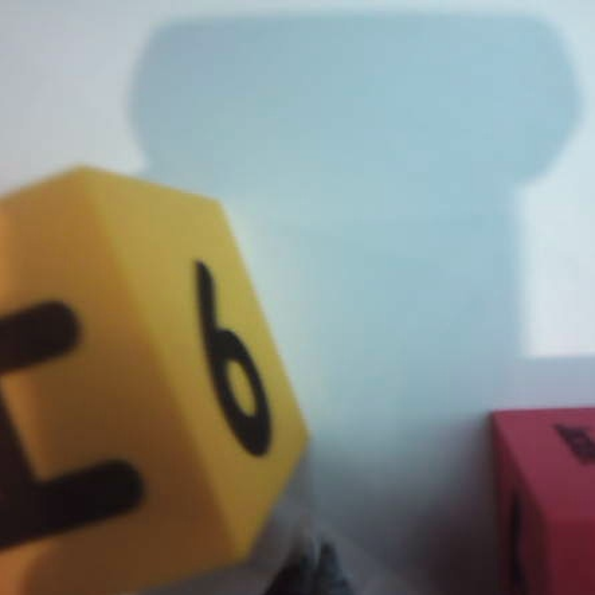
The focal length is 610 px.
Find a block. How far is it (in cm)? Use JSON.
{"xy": [124, 435], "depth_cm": 7.4}
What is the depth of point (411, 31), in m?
0.114
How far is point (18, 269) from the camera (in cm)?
7.3
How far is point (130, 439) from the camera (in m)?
0.074
